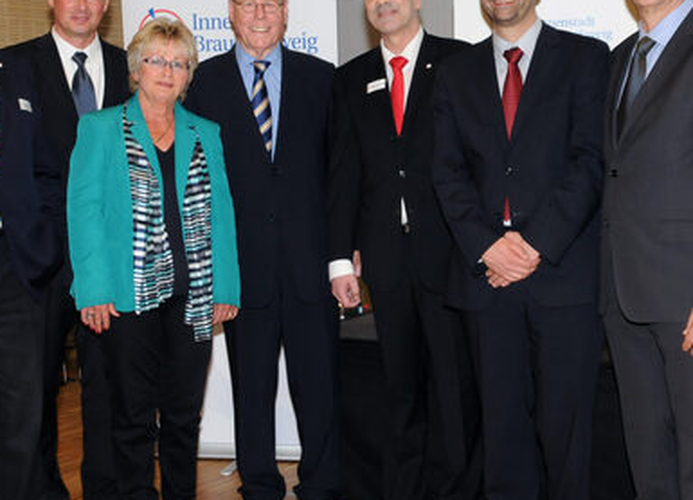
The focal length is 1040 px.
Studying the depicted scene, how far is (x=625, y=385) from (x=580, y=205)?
1.72ft

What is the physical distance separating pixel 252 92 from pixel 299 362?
98cm

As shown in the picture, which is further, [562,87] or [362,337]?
[362,337]

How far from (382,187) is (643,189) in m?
1.00

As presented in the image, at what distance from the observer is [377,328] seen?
3602 millimetres

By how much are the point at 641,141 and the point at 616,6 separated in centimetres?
192

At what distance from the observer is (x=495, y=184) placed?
123 inches

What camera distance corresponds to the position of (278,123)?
3677mm

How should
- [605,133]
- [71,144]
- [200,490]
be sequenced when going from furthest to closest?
1. [200,490]
2. [71,144]
3. [605,133]

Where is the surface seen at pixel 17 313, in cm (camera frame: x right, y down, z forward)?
(-105, 20, 325)

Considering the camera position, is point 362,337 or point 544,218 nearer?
point 544,218

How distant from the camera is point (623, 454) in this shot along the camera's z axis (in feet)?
11.5

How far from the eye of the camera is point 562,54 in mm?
3117

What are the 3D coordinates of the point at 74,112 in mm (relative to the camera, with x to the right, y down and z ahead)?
(-960, -487, 3637)

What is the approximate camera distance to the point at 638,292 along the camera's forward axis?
2.79 metres

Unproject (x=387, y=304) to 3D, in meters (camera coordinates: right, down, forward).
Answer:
(0.14, 0.19, 3.55)

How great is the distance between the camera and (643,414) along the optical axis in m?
2.89

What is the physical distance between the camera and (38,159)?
11.2 ft

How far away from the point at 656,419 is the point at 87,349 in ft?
6.56

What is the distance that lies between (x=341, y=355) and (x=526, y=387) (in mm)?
1026

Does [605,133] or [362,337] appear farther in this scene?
[362,337]

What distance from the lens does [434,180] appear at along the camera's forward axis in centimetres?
323

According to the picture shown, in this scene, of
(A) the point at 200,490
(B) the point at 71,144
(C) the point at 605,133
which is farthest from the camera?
(A) the point at 200,490
